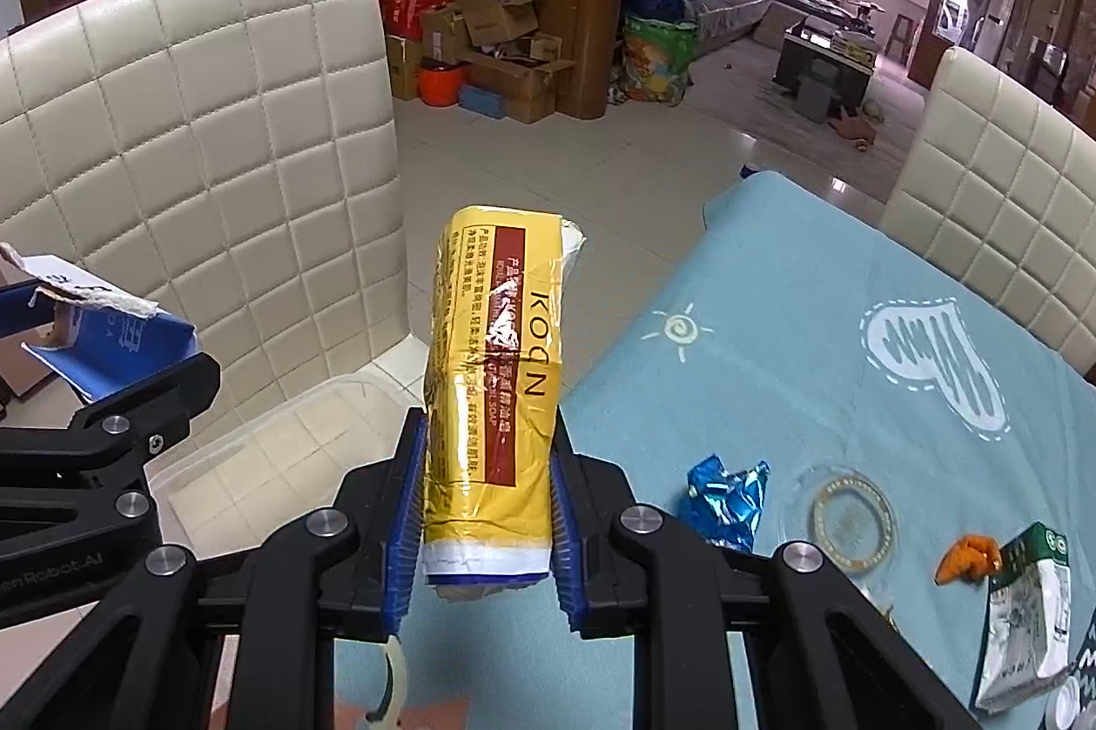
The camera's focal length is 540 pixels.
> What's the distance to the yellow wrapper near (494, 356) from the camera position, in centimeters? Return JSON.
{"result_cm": 10.5}
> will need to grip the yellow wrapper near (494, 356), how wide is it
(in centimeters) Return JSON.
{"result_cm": 2.7}
